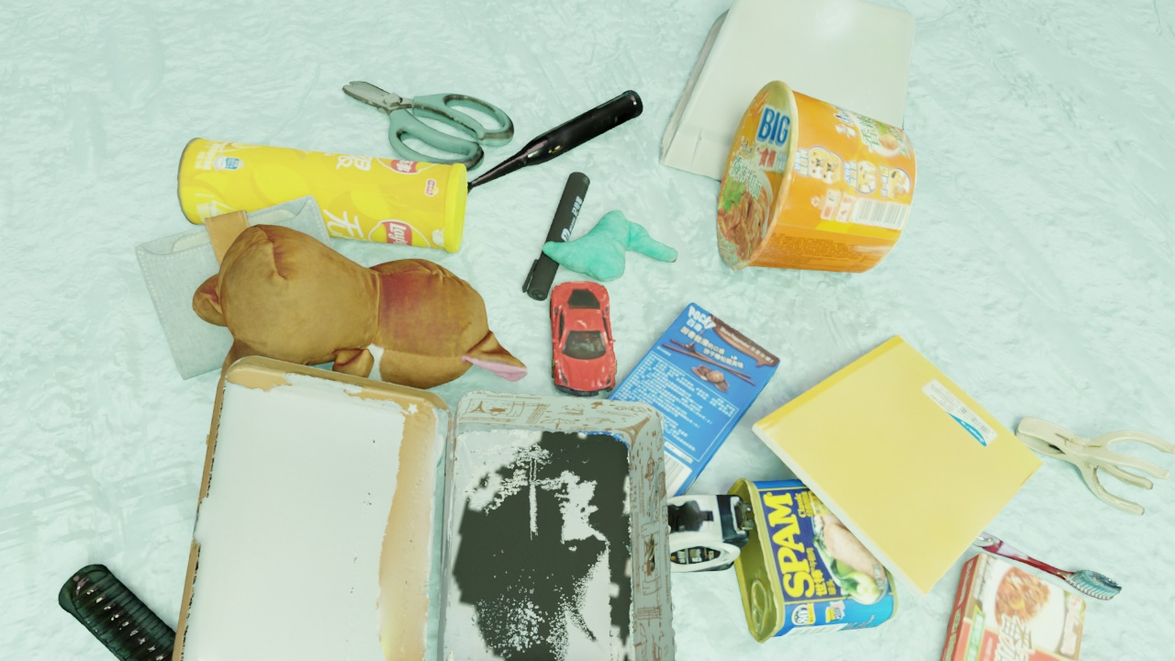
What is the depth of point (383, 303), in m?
0.506
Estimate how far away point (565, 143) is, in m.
0.741
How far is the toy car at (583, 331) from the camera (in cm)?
64.0
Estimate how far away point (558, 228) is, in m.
0.695
